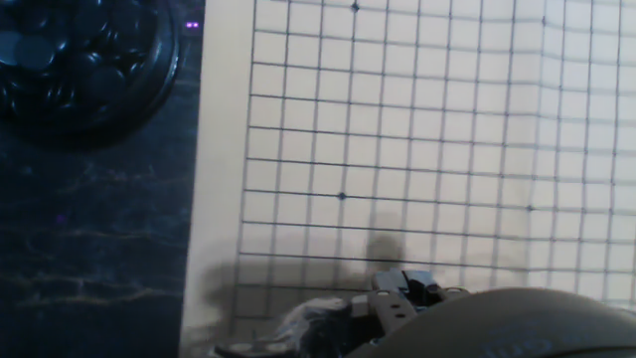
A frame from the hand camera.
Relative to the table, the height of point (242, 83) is 0 centimetres.
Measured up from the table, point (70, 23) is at 4 centimetres.
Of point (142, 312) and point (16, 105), point (142, 312) is lower.
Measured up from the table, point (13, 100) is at 5 centimetres.
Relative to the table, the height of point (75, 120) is 4 centimetres.
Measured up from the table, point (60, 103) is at 4 centimetres.
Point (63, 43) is 5 centimetres above the table.
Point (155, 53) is 5 centimetres above the table.
